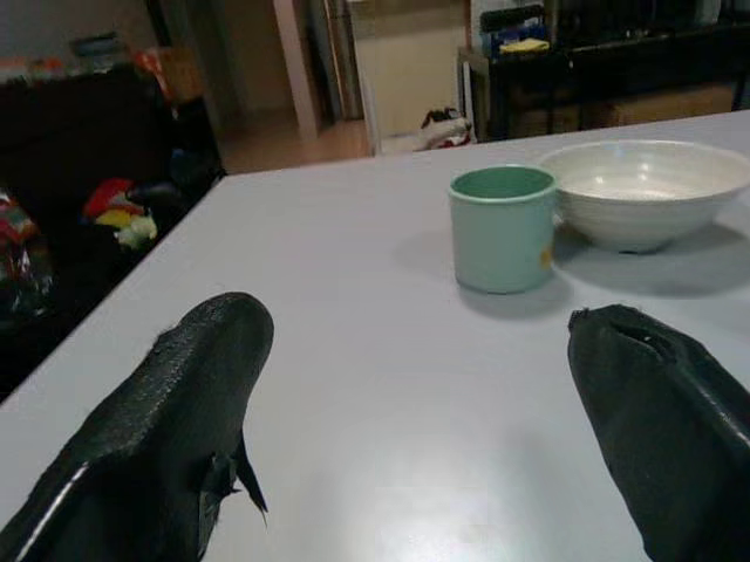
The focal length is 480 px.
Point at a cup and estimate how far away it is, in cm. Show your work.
Location: (504, 228)
Edge pixels: (451, 229), (554, 229)
Span in pixels = 554 - 451 = 103 px
True span ≈ 7.6 cm
Depth = focal length · true span / span in pixels = 480 · 7.6 / 103 = 35.4 cm
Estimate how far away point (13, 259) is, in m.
1.25
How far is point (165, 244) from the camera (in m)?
0.57
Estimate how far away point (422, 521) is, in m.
0.22
